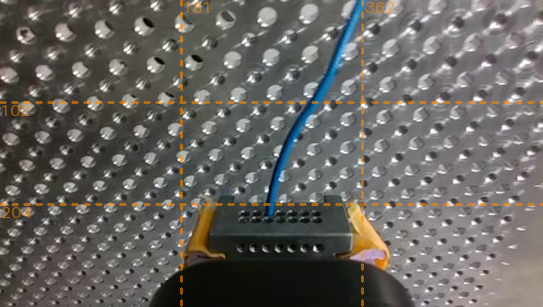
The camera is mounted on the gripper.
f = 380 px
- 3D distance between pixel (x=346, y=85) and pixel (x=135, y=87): 0.114 m
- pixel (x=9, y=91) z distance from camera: 0.212 m
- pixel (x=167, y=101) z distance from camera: 0.214 m
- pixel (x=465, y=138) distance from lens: 0.226 m
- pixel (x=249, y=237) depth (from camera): 0.108 m
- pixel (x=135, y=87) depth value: 0.209 m
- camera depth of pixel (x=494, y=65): 0.198 m
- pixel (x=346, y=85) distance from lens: 0.206 m
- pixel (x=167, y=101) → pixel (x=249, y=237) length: 0.130 m
